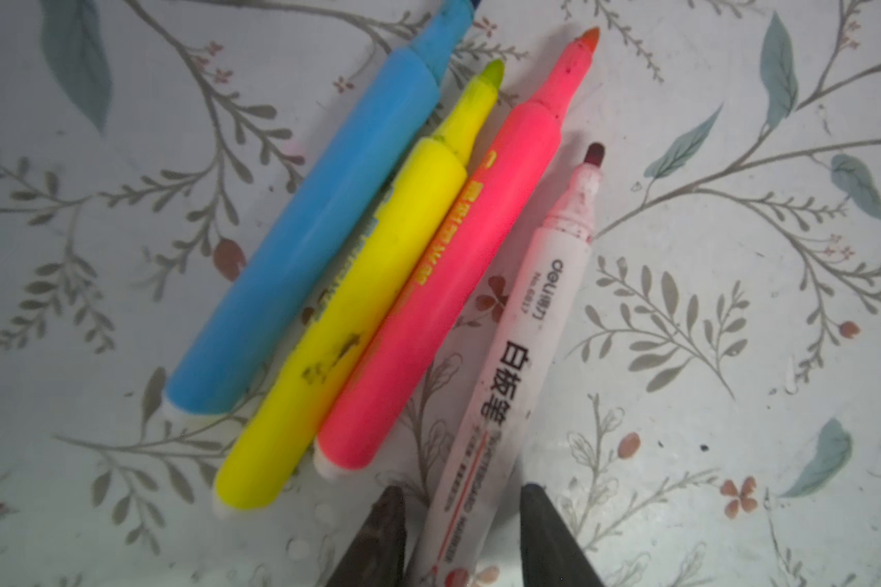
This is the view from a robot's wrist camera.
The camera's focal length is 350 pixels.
[request] Checking: how far is the pink pen at pixel (463, 248) from the white marker at pixel (487, 444)? (Unit: inches) Number only.
[reply] 1.8
[request] Looking at the picture, what's the actual width of the pink pen at pixel (463, 248)? (Unit: inches) Number only.
[reply] 0.6
[request] How long is the pink pen at pixel (463, 248) from one end to the other? (Unit: inches) Number only.
[reply] 4.9
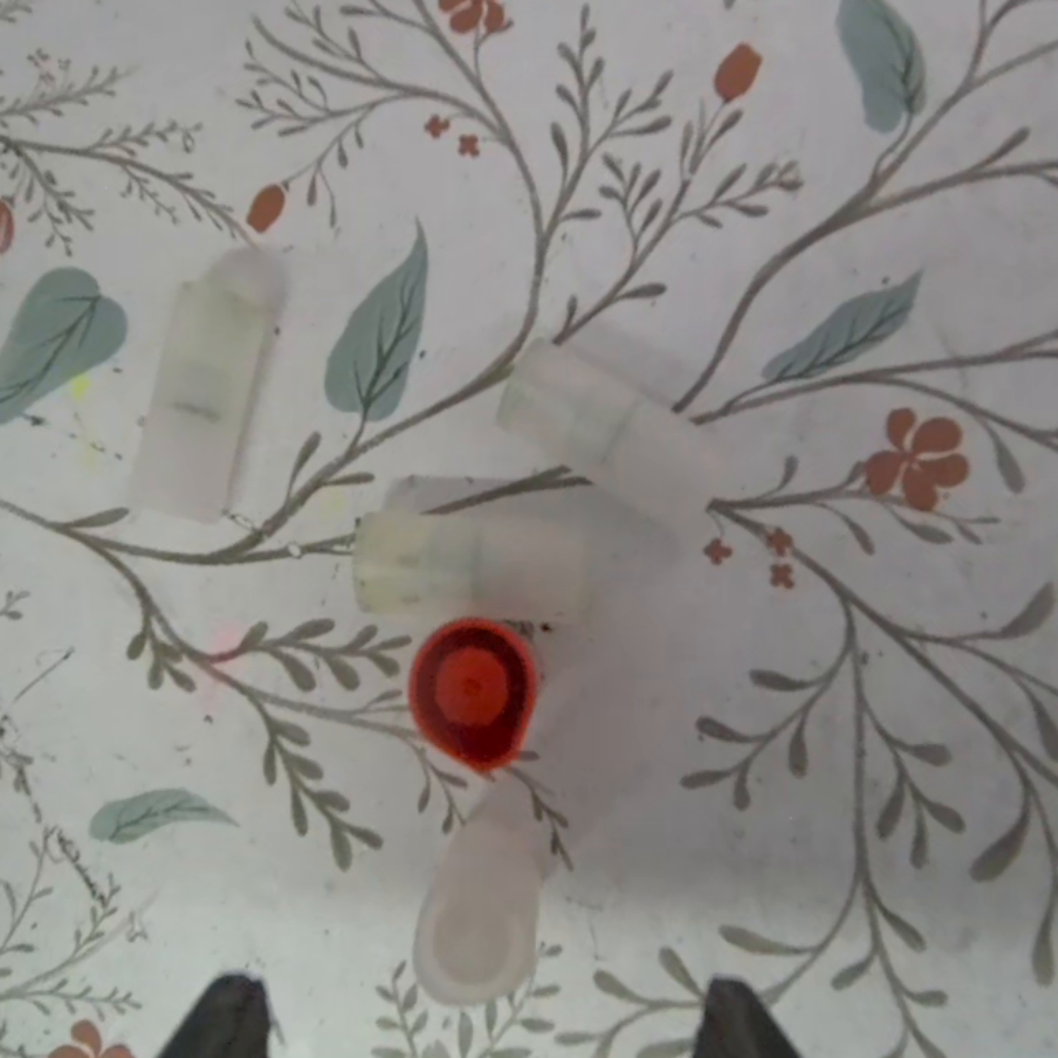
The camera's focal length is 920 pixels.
[request] Looking at the picture, what's the actual width of the red cap at pixel (476, 663)? (Unit: inches) Number only.
[reply] 0.6
